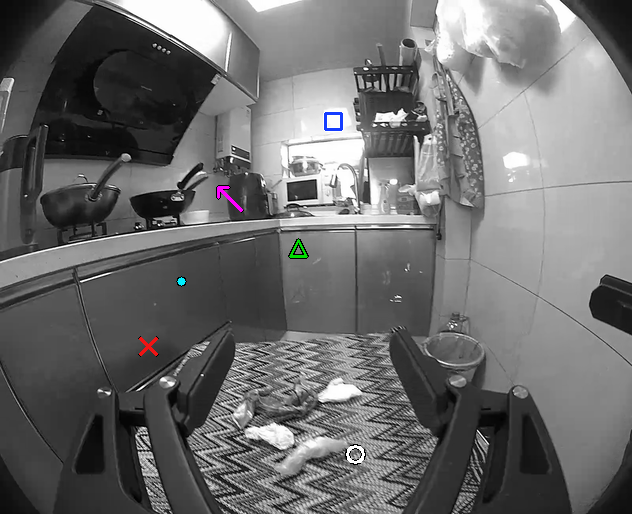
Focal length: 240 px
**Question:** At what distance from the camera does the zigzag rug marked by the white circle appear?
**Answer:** approximately 28.2 cm

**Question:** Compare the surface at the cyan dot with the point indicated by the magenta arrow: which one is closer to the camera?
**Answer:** the surface at the cyan dot

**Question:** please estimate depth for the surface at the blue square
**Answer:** approximately 178.8 cm

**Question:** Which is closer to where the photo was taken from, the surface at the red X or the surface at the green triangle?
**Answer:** the surface at the red X

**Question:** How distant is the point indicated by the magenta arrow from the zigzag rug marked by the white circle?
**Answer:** approximately 184.9 cm

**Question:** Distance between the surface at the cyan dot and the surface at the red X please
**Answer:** approximately 23.1 cm

